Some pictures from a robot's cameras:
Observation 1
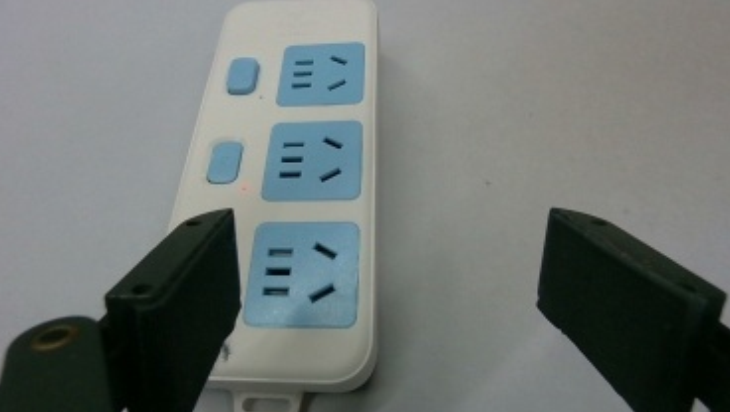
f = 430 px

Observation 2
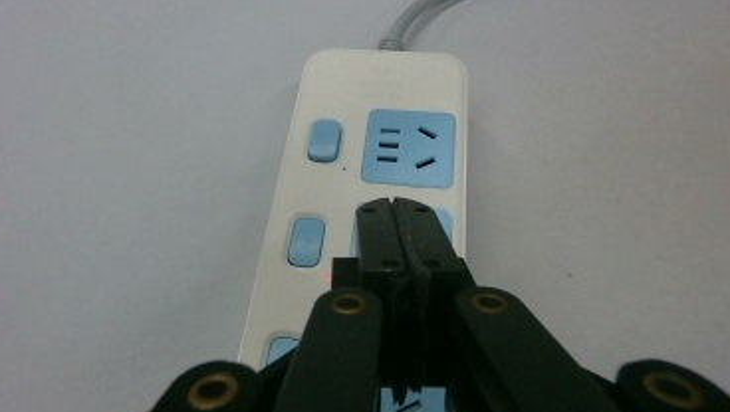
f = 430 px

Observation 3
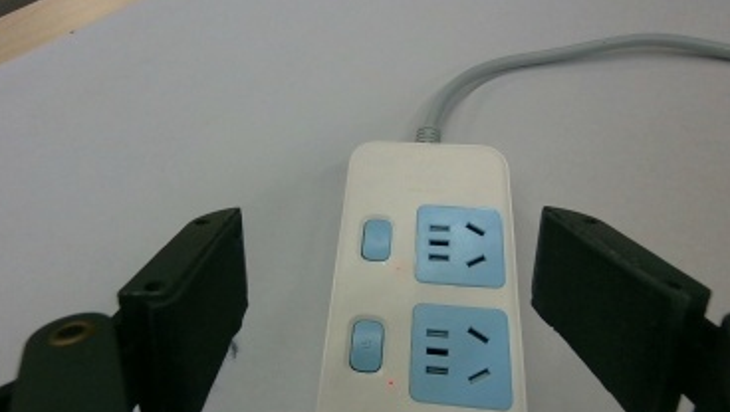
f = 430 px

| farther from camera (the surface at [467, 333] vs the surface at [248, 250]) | the surface at [248, 250] |
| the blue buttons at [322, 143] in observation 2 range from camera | 0.167 metres |
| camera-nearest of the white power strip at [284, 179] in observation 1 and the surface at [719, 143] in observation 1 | the white power strip at [284, 179] in observation 1 |
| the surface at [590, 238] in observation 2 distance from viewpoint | 0.178 metres |
